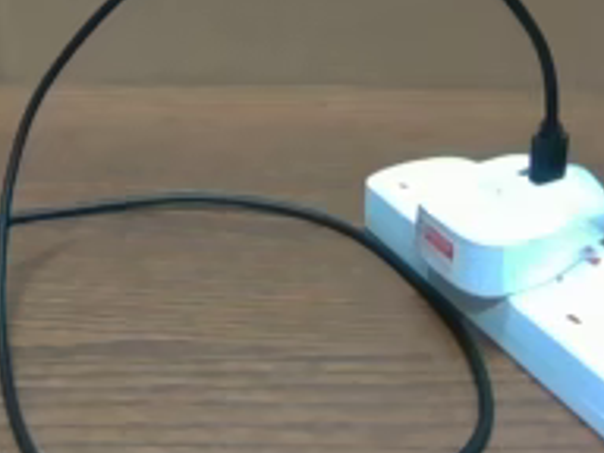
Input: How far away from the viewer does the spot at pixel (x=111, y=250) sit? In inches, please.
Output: 18.3 inches
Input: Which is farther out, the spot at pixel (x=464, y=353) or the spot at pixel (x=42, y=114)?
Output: the spot at pixel (x=42, y=114)
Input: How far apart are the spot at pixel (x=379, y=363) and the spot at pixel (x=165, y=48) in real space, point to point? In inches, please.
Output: 11.4 inches
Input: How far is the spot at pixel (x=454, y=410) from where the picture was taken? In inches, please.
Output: 15.2 inches
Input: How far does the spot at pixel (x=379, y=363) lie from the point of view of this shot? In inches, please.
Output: 16.0 inches
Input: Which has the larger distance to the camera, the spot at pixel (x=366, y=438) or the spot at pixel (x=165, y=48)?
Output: the spot at pixel (x=165, y=48)
